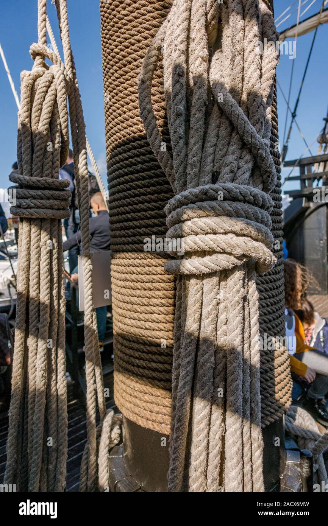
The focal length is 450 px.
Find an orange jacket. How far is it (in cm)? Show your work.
Position in the image: (299, 349)
Edge pixels: (296, 314), (299, 375)
Span in the image = √((299 - 296)² + (375 - 314)²) = 61 px
Real span ≈ 45.5 cm
Depth = focal length · real span / span in the image = 450 · 45.5 / 61 = 335.7 cm
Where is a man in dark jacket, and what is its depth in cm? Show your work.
Position in the image: (96, 245)
Edge pixels: (94, 193), (100, 350)
Span in the image = √((100 - 94)² + (350 - 193)²) = 157 px
Real span ≈ 137.6 cm
Depth = focal length · real span / span in the image = 450 · 137.6 / 157 = 394.4 cm
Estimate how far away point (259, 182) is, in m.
1.647
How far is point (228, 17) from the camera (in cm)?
163.1
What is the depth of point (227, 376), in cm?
158.2
